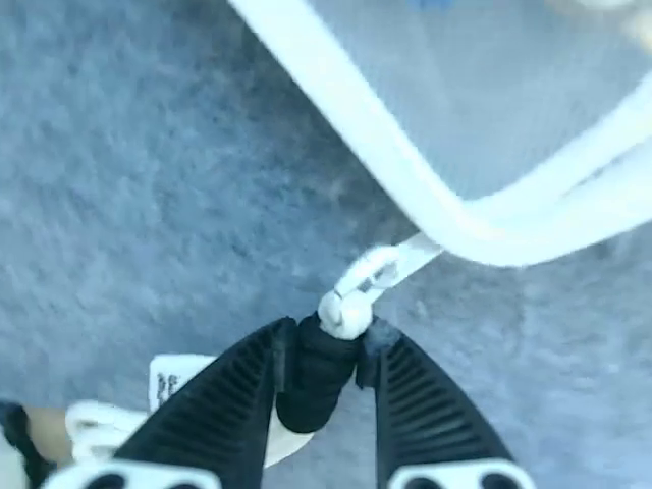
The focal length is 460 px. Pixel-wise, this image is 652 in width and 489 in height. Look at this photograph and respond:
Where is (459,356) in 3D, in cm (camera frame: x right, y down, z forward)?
(3.6, 3.4, 14.0)

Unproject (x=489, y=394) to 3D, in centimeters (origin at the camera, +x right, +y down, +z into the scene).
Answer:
(4.7, 4.7, 14.4)

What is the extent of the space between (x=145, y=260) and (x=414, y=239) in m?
0.080

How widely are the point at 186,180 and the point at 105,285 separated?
0.146ft

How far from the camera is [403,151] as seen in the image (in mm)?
101

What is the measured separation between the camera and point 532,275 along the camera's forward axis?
129mm

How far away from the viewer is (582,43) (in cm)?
10.6

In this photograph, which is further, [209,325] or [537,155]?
[209,325]

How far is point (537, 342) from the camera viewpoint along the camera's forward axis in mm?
136

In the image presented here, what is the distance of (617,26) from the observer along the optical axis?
0.104 m

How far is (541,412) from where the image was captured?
0.473 ft

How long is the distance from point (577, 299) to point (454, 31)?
3.13 inches

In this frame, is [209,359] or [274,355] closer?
[274,355]

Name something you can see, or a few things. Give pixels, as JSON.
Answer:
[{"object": "white cord", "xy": [372, 276]}]

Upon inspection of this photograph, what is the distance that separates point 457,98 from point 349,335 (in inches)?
2.50

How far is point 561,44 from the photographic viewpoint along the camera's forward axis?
0.350 ft

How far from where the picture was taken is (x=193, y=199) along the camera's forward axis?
12.9 centimetres
